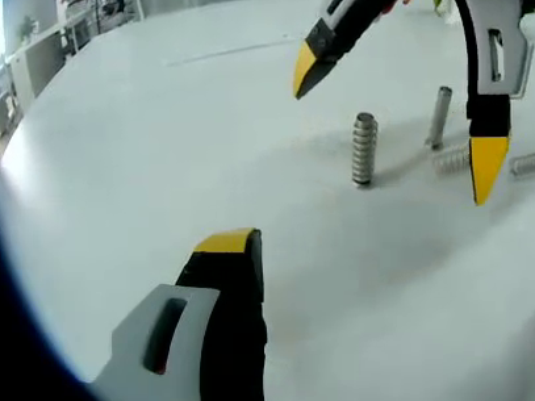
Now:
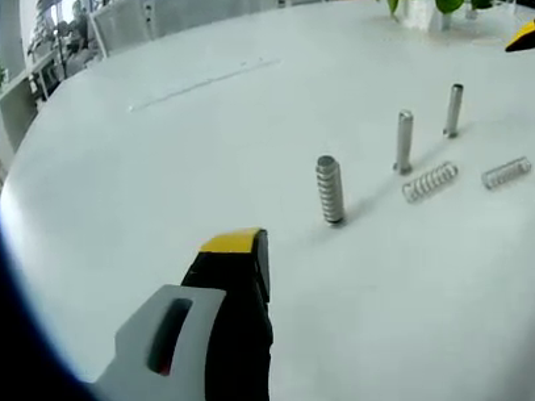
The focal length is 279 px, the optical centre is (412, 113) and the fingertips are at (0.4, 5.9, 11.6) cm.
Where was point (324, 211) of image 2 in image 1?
[353, 169]
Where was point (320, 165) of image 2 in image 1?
[359, 120]
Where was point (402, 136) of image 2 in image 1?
[439, 111]
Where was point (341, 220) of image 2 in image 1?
[369, 182]
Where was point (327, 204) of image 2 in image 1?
[359, 162]
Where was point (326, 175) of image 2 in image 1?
[364, 131]
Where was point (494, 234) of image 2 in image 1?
[515, 217]
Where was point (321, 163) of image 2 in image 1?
[360, 119]
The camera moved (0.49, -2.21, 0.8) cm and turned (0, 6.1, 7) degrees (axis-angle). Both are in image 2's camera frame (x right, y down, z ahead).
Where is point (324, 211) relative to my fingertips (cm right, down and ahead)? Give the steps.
In image 1: (353, 169)
Lens distortion: too large to triangulate
Depth by eye ≈ 18.0 cm
Right of the camera ≈ -6.2 cm
Down from the camera ≈ 6.9 cm
From the fingertips = (right, down, depth) − fingertips = (-6.2, 6.9, 18.0) − (0.4, 5.9, 11.6) = (-6.6, 1.0, 6.4) cm
Between the fingers? no
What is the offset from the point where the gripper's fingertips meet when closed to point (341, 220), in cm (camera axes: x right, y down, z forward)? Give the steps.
In image 1: (369, 182)
Lens distortion: too large to triangulate
Depth by eye ≈ 18.9 cm
Right of the camera ≈ -5.2 cm
Down from the camera ≈ 7.8 cm
From the fingertips = (right, down, depth) − fingertips = (-5.2, 7.8, 18.9) − (0.4, 5.9, 11.6) = (-5.6, 1.9, 7.3) cm
Between the fingers? no
